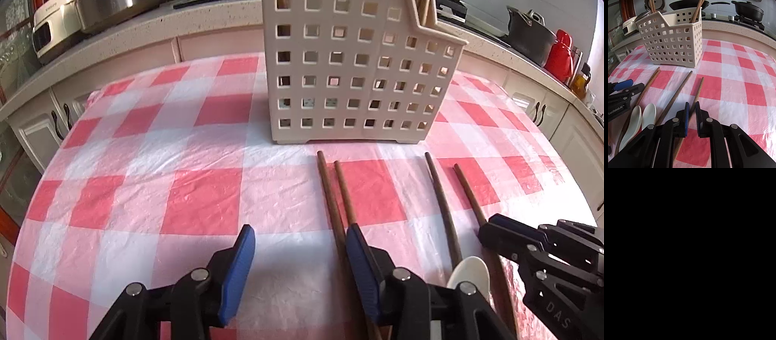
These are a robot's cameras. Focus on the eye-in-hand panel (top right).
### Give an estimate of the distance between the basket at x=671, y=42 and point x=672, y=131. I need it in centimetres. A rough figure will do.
Approx. 16 centimetres

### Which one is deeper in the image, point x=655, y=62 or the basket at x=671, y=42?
Point x=655, y=62

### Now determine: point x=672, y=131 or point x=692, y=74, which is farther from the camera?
Point x=692, y=74

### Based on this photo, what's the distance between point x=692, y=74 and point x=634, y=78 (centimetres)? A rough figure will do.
Approx. 18 centimetres

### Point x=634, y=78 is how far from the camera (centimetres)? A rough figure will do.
Approx. 20 centimetres

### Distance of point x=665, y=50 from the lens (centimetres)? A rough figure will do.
Approx. 17 centimetres

